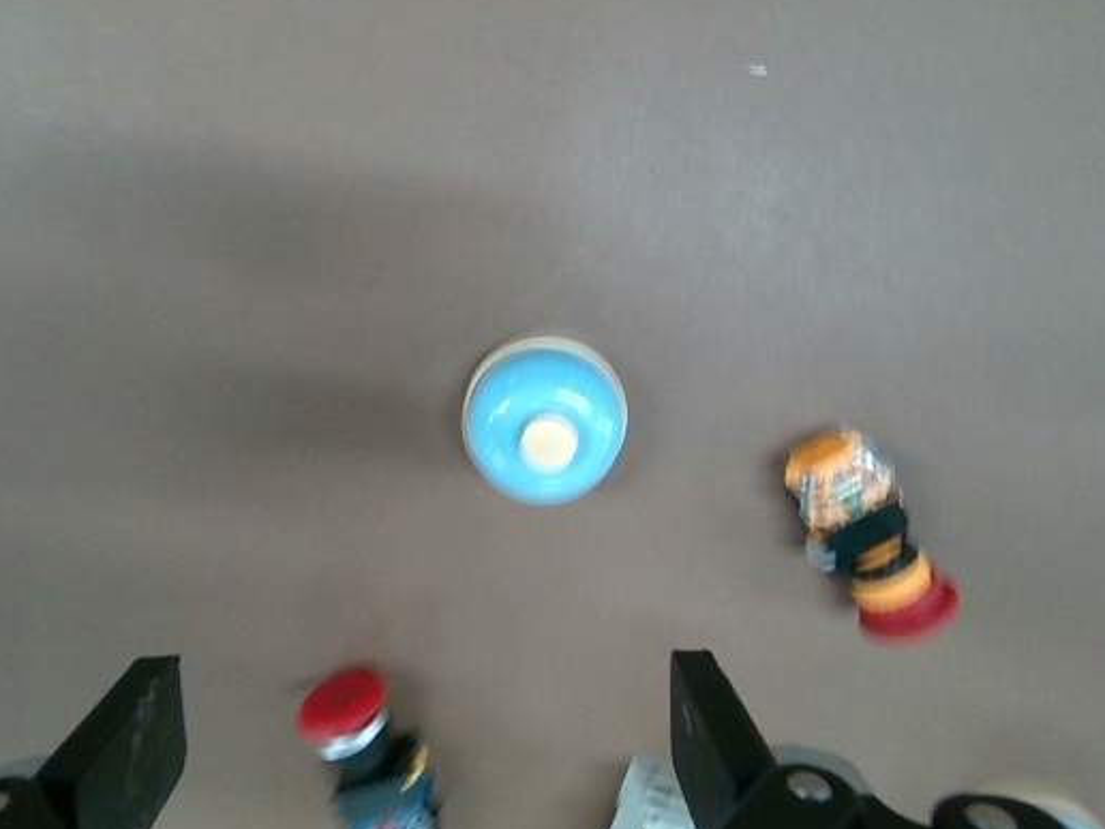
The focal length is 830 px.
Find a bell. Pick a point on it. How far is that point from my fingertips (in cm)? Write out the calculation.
Where the fingertips would meet: at (425, 667), depth: about 16.4 cm
Bell: at (545, 418), depth: about 29.4 cm
Forward = object depth - fingertip depth = 29.4 - 16.4 = 13.0 cm
Right of the fingertips: about 3.4 cm
Down from the fingertips: about -4.1 cm
Straight-line distance = sqrt(forward^2 + right^2 + down^2) = sqrt(13.0^2 + 3.4^2 + (-4.1)^2) = 14.0 cm
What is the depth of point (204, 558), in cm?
35.3
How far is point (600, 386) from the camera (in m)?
0.305
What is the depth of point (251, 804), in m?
0.375
